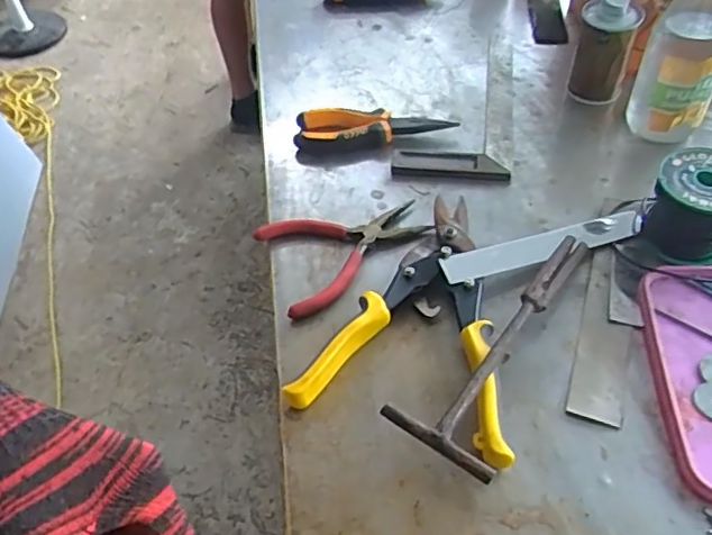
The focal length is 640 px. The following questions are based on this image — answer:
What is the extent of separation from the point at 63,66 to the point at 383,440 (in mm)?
2195

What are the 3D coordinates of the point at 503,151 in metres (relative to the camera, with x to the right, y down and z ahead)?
(0.143, -0.113, 0.621)

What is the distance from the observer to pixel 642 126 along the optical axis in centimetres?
61.5

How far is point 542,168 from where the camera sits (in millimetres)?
607

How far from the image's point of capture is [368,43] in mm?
772

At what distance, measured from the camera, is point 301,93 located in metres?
0.714

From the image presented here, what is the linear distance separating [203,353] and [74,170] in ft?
2.563

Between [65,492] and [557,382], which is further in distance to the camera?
[557,382]

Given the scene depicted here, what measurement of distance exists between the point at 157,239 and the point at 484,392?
1341 mm

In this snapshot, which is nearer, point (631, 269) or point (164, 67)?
point (631, 269)

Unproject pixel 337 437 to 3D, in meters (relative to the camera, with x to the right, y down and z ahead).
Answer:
(-0.013, 0.119, 0.446)

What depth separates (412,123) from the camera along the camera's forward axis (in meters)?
0.638

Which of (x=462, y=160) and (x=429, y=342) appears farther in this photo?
(x=462, y=160)

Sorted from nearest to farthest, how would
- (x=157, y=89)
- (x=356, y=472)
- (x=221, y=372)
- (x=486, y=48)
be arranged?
1. (x=356, y=472)
2. (x=486, y=48)
3. (x=221, y=372)
4. (x=157, y=89)

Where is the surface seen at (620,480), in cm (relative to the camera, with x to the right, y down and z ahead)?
(17.0, 13.7, 41.2)

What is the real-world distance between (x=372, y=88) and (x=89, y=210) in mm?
1261

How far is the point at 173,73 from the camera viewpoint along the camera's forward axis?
7.008ft

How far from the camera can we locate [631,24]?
60.3 centimetres

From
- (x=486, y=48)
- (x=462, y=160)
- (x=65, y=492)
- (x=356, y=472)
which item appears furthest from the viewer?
(x=486, y=48)

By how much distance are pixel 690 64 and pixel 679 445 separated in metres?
0.325

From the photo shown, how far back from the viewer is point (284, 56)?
76.6 cm

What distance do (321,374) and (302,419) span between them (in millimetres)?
35

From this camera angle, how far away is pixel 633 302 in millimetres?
495
